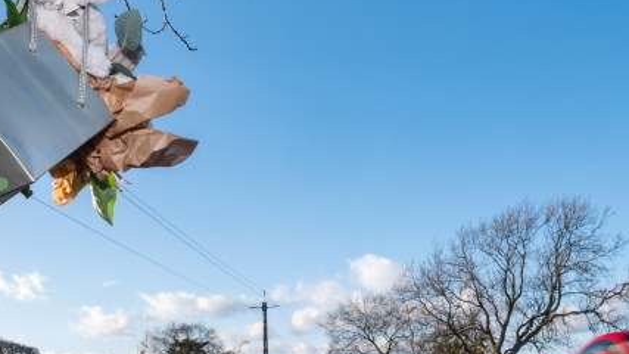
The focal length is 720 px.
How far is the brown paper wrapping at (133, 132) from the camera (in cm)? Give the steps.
Endpoints: (55, 203), (182, 82)
True size ≈ 26.9 cm
Size in pixels = √((182 − 55)² + (203 − 82)²) = 175 px
Depth = focal length × true size / size in pixels = 720 × 26.9 / 175 = 110.7 cm
